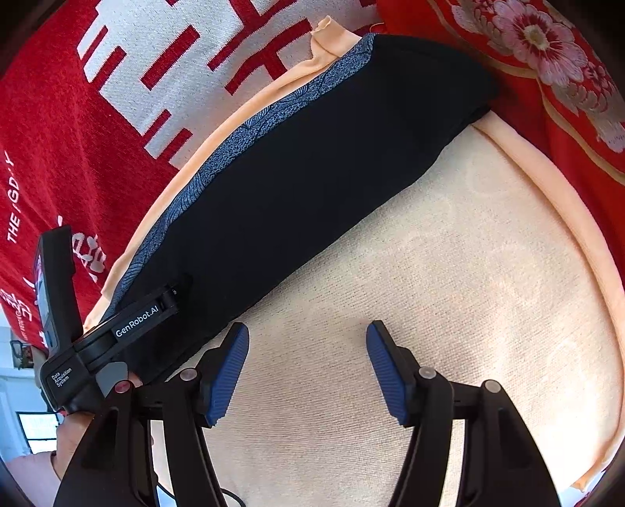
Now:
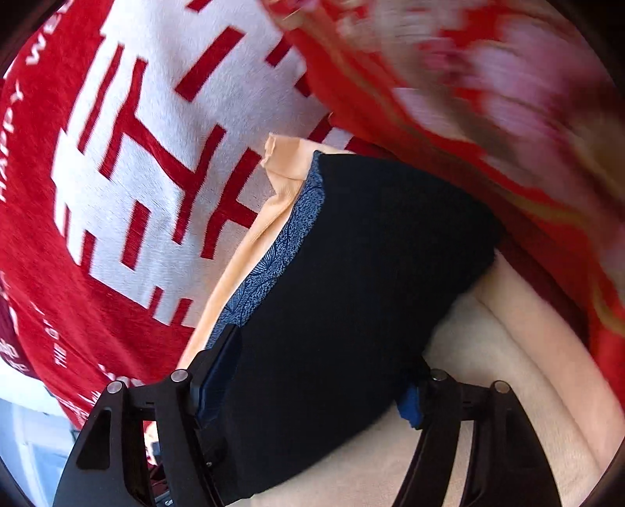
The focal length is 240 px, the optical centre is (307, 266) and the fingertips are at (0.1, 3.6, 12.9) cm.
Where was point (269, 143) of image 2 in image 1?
[324, 21]
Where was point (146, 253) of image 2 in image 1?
[173, 73]
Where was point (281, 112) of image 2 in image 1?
[340, 7]
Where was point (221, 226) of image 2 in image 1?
[254, 69]
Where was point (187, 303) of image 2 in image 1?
[185, 136]
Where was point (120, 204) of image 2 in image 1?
[170, 26]
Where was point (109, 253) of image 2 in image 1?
[132, 70]
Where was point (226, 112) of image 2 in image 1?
out of view
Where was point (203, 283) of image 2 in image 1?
[211, 117]
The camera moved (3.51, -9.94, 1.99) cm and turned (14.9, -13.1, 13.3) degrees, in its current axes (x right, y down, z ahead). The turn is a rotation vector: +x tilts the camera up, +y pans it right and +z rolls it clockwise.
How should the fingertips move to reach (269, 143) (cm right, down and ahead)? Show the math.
In image 1: (324, 21)
Lens distortion: too large to triangulate
Depth by eye ≈ 18.0 cm
Right of the camera ≈ -3.2 cm
Down from the camera ≈ -10.3 cm
Offset = (right, down, depth) - fingertips = (-3.2, -10.3, 18.0) - (0.1, 3.6, 12.9) = (-3.3, -13.9, 5.1) cm
Between the fingers? no
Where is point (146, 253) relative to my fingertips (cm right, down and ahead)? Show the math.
In image 1: (173, 73)
Lens distortion: too large to triangulate
Depth by eye ≈ 20.1 cm
Right of the camera ≈ -16.2 cm
Down from the camera ≈ -1.2 cm
Offset = (right, down, depth) - fingertips = (-16.2, -1.2, 20.1) - (0.1, 3.6, 12.9) = (-16.3, -4.8, 7.2) cm
Between the fingers? no
